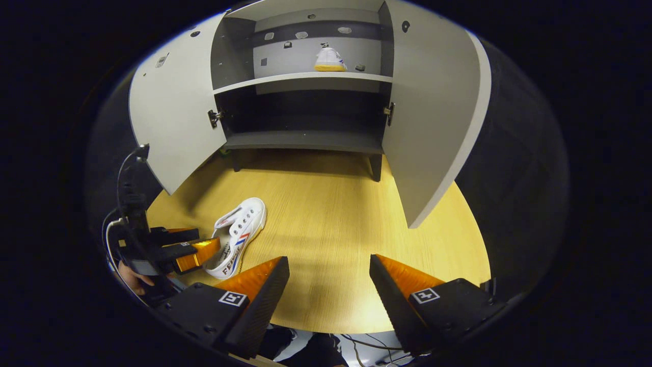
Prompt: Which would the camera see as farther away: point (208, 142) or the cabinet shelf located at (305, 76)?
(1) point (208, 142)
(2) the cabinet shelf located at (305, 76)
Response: 1

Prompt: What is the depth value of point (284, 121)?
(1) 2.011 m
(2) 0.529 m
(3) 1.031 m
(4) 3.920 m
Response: 2

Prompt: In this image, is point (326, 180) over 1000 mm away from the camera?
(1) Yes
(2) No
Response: 2

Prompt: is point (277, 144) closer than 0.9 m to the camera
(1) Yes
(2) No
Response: 1

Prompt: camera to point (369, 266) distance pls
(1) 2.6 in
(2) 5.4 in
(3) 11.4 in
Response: 3

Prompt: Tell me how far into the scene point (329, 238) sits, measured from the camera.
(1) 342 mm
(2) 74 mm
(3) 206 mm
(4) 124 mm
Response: 1

